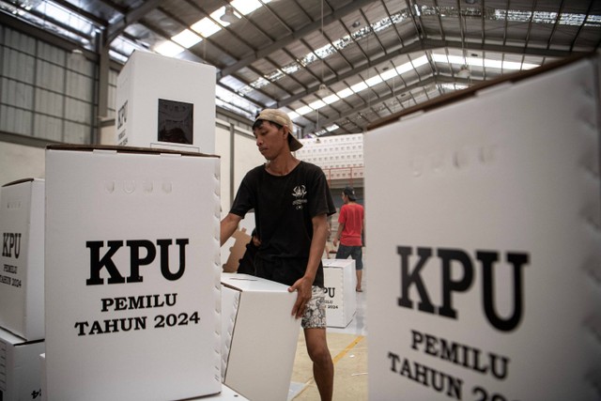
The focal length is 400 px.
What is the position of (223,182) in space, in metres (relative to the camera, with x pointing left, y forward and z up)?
(1.25, 6.54, 0.29)

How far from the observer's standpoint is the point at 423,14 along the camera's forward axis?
418 inches

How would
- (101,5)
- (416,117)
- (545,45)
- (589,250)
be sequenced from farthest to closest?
(545,45) > (101,5) > (416,117) > (589,250)

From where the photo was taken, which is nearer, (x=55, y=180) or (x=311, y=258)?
(x=55, y=180)

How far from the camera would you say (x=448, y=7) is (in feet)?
31.7

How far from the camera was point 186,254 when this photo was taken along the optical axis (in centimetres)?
94

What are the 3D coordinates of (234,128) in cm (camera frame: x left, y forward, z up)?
(109, 661, 119)

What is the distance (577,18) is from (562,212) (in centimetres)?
1043

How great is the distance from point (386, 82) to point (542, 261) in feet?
50.0

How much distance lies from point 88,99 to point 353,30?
6749mm

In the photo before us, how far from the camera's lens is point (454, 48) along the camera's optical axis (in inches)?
457

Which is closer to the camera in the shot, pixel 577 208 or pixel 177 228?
pixel 577 208

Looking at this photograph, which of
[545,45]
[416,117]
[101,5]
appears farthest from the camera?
[545,45]

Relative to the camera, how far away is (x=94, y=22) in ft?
27.1

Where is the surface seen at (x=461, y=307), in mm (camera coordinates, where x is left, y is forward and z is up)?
(-213, 531, -142)

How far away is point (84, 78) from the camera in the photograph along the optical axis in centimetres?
875

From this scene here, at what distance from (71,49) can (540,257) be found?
9.98 meters

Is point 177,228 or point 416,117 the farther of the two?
point 177,228

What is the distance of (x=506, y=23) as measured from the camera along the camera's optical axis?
370 inches

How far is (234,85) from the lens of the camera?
11.7 meters

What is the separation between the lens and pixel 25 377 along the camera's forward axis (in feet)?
4.63

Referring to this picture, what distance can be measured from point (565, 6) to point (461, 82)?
6386 mm

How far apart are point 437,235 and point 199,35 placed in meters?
9.58
